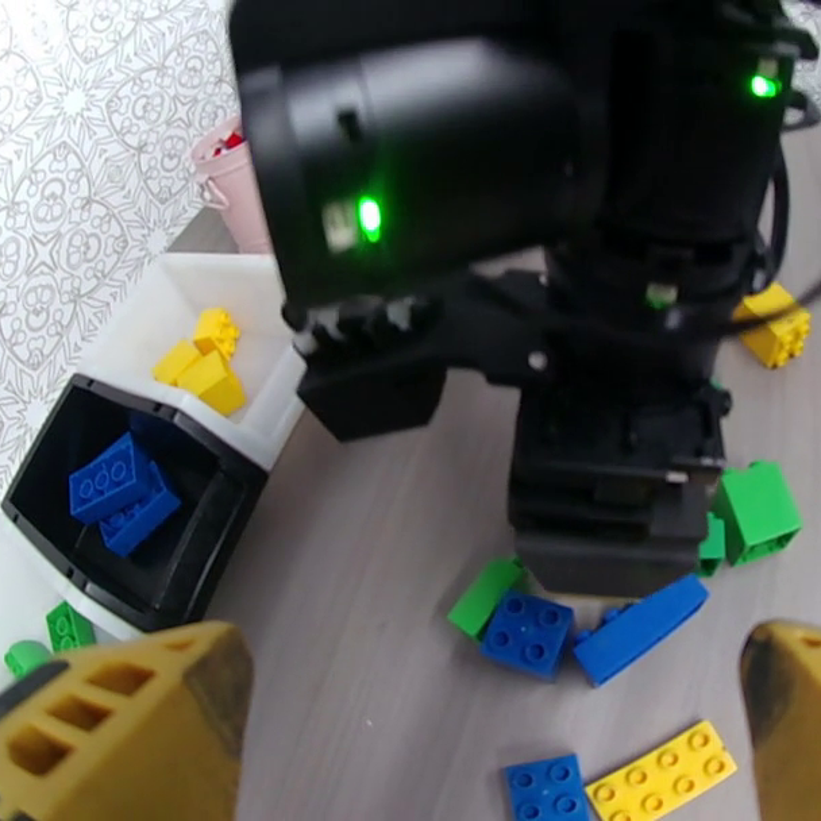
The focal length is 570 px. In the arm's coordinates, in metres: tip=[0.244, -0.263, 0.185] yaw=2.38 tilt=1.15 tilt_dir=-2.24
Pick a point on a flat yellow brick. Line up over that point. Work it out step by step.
Flat yellow brick: at (660, 773)
Where the gripper would land: (562, 727)
Gap right in the image ≈ 0.045 m
Gap up in the image ≈ -0.029 m
Image right, in the arm's axes = (cos(yaw), sin(yaw)) = (cos(2.38), sin(2.38)) = (-0.724, 0.690)
Image up, in the arm's axes = (-sin(yaw), cos(yaw)) = (-0.690, -0.724)
Move = gap right × image right + gap up × image up = 0.045 × (-0.724, 0.690) + (-0.029) × (-0.690, -0.724) = (-0.013, 0.052) m
Goal = tip + move = (0.244, -0.263) + (-0.013, 0.052) = (0.231, -0.211) m
Length of the move = √((-0.013)² + 0.052²) = 0.054 m
Lined up before moving (within 0.02 m)? 0.054 ≥ 0.02, so no
